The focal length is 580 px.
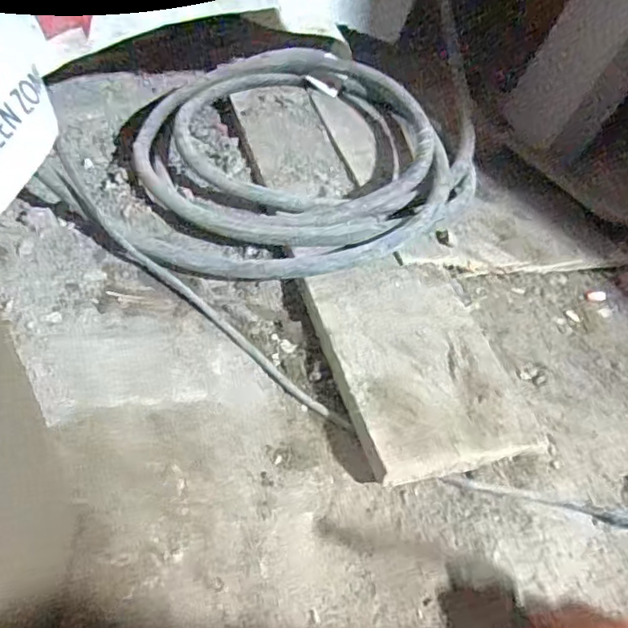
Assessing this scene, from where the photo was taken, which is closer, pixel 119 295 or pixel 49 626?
pixel 49 626

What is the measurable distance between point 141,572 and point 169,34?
1.071m

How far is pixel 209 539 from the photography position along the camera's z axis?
526 mm

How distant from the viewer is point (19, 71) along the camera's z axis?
2.214ft

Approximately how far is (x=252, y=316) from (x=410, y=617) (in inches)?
14.70

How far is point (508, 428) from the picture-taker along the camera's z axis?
1.942 feet

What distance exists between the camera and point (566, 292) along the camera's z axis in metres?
0.826

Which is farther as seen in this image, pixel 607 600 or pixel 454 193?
pixel 454 193

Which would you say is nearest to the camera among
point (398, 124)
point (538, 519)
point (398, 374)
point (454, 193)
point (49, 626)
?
point (49, 626)

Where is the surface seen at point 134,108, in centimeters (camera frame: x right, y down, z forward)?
(-35.6, -40.9, 113.2)

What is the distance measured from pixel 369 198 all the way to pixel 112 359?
39.1 centimetres

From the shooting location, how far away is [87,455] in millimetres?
551

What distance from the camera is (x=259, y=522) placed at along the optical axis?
53.9 cm

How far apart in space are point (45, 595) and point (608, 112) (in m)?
1.127

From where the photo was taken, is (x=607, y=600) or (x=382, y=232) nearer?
(x=607, y=600)

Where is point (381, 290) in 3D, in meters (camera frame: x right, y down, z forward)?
(0.085, -0.030, 0.722)

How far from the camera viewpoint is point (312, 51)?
1104 mm

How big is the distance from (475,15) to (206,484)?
1.015m

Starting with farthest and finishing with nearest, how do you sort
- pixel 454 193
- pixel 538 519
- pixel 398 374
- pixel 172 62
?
pixel 172 62, pixel 454 193, pixel 398 374, pixel 538 519

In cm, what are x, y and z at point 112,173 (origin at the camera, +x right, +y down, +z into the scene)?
(-32.5, -22.7, 92.1)

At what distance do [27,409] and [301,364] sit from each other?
332mm

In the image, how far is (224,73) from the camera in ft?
3.601

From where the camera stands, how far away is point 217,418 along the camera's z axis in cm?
60.4
